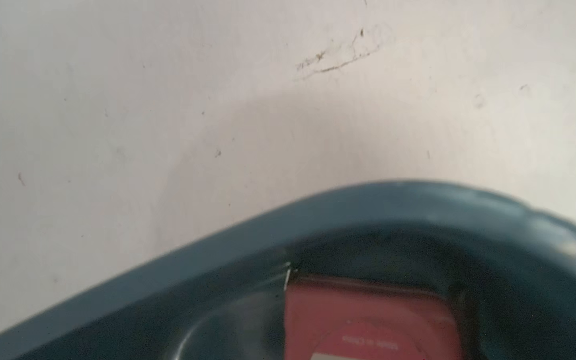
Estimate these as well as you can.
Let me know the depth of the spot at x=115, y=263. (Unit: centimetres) I'd estimate 13.2 centimetres.
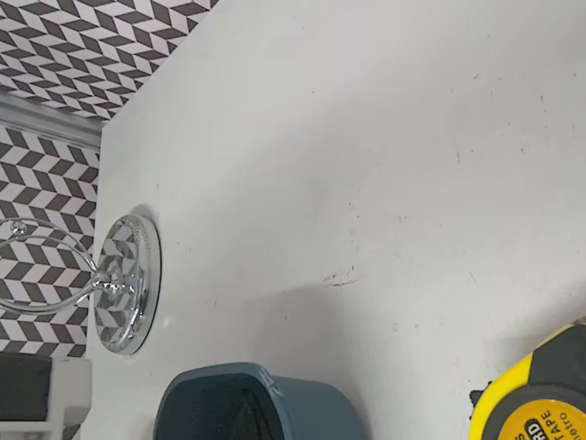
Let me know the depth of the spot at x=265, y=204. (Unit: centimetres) I'd estimate 39.8 centimetres.
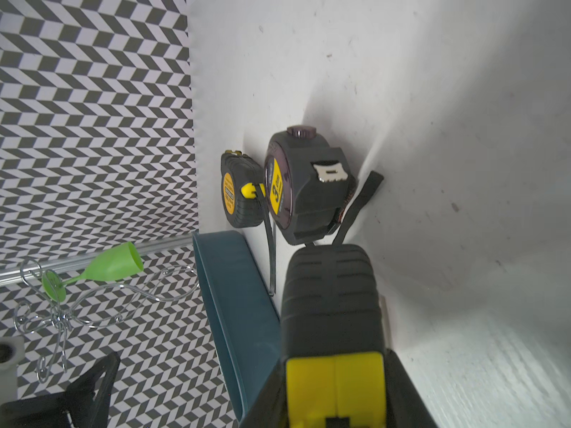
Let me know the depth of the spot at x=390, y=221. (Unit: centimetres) I'd estimate 11.6 centimetres.
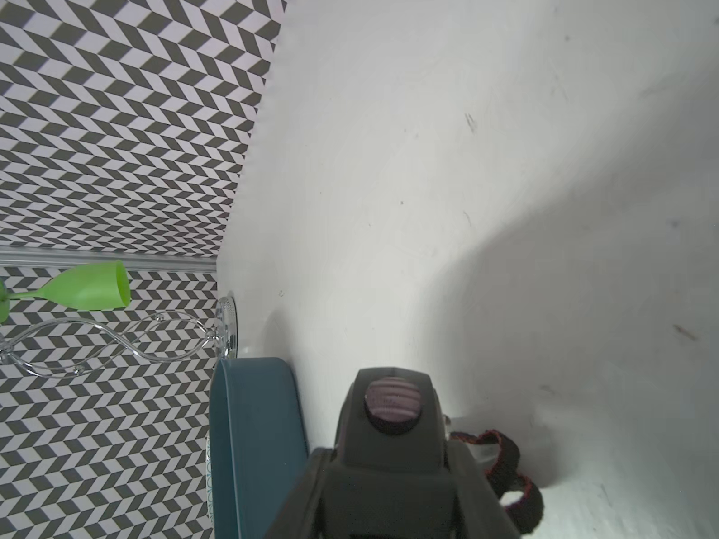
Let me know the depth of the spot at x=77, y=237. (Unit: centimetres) I'd estimate 65.1 centimetres.
